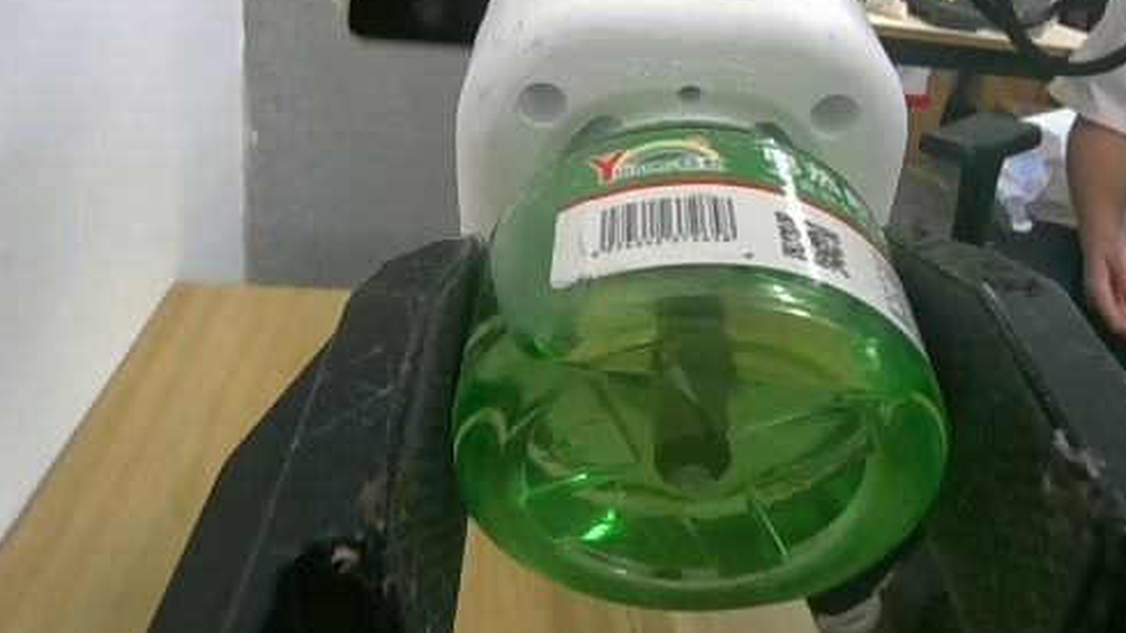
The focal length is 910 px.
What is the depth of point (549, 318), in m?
0.07
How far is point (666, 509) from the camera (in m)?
0.08
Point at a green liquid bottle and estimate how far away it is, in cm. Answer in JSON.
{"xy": [703, 417], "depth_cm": 7.3}
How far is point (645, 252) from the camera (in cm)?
7.0
